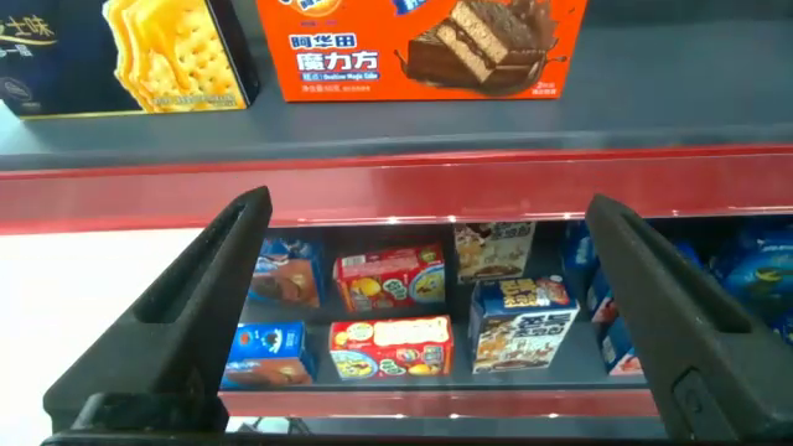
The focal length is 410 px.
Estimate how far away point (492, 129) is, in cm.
22.3
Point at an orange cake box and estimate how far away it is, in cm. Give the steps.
Location: (362, 50)
Endpoints: (270, 50), (573, 50)
Span in pixels = 573 − 270 = 303 px
Physical span ≈ 16.5 cm
Depth = focal length × physical span ÷ span in pixels = 410 × 16.5 ÷ 303 = 22.3 cm
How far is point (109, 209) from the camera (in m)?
0.232
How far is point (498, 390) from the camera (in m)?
0.484
